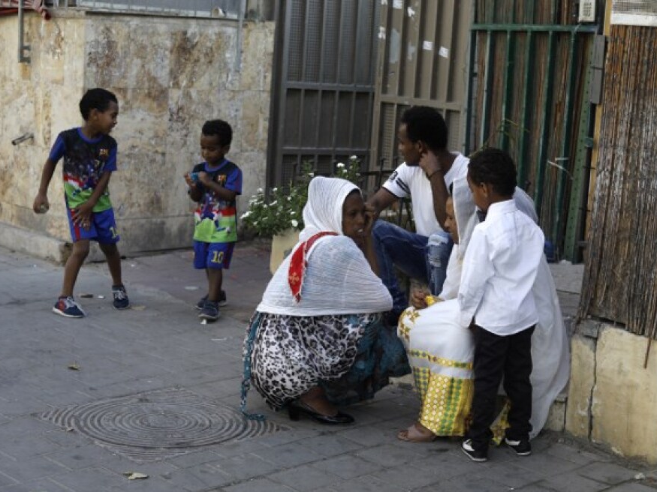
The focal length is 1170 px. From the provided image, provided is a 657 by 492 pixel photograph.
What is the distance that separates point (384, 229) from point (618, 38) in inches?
76.9

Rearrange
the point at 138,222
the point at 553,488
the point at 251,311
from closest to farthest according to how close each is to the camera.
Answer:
the point at 553,488, the point at 251,311, the point at 138,222

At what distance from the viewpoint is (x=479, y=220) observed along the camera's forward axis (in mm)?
6184

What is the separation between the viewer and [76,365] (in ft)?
23.0

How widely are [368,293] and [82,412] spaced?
1638mm

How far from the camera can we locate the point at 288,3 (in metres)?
10.7

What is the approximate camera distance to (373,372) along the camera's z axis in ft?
20.5

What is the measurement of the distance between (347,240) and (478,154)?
81 centimetres

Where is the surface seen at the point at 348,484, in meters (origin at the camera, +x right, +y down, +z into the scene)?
(0.09, 1.10, 5.38)

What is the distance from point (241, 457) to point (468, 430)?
1.14 m

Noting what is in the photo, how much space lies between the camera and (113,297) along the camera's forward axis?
883 centimetres

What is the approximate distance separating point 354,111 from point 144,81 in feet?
7.32

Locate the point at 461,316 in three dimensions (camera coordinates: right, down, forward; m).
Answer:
(0.65, 0.35, 5.72)

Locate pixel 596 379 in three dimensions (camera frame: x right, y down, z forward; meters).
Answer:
(1.35, 0.67, 5.86)

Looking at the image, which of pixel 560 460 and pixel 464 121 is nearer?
pixel 560 460

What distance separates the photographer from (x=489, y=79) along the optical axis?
8.62 meters

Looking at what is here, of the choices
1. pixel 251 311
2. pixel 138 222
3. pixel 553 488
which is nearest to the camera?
pixel 553 488

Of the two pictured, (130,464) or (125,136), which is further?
(125,136)

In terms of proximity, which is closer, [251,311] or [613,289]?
[613,289]

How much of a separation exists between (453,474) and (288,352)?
1.08 m

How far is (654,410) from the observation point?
5.60m

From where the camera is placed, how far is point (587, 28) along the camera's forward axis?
7926 millimetres

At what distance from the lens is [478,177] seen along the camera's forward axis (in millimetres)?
5759
